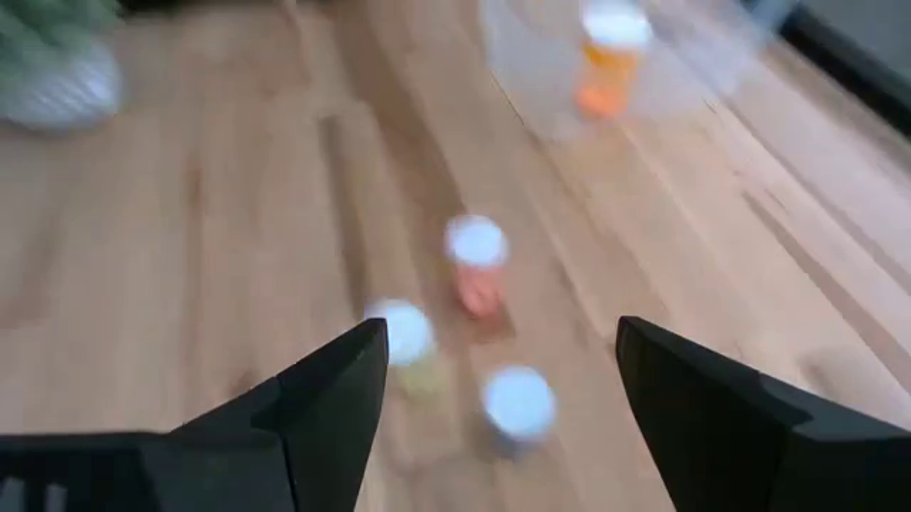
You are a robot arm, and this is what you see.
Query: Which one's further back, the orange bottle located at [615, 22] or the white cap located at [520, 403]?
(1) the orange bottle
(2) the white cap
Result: (1) the orange bottle
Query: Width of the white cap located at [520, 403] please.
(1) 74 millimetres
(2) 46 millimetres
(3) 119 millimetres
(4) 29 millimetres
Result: (4) 29 millimetres
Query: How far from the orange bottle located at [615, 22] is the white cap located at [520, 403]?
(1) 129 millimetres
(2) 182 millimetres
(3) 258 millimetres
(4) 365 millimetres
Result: (3) 258 millimetres
